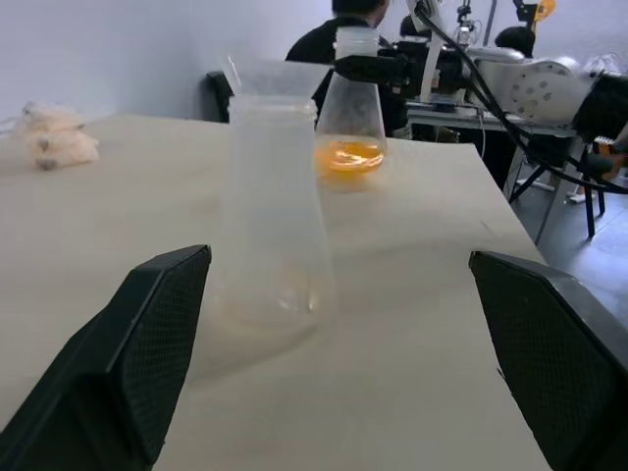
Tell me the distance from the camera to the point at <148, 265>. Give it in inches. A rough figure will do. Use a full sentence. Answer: The range from the camera to the point at <148, 265> is 3 in.
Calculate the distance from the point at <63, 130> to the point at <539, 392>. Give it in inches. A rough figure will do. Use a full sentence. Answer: The estimated distance from the point at <539, 392> to the point at <63, 130> is 25 in.
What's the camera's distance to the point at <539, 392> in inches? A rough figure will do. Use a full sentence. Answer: The point at <539, 392> has a depth from the camera of 3 in.
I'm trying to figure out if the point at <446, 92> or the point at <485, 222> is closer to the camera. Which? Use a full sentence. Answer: Looking at the point at <446, 92> and the point at <485, 222>, the camera sits closer to the point at <446, 92>.
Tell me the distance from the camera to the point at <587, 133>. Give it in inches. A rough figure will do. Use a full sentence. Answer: Measured from the camera, the point at <587, 133> is 13 in away.
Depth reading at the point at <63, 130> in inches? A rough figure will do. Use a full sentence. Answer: From where the picture was taken, the point at <63, 130> is about 21 in away.
